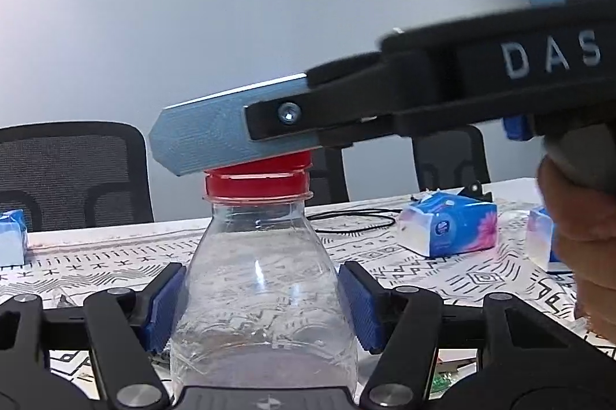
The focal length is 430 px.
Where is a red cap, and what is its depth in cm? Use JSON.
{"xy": [280, 177], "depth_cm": 10.6}
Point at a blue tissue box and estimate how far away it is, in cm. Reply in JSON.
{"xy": [444, 224], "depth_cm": 57.1}
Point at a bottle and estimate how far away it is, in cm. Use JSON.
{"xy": [261, 320], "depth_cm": 9.8}
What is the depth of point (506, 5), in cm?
278.4
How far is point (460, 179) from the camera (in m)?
1.49
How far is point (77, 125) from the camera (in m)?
0.95
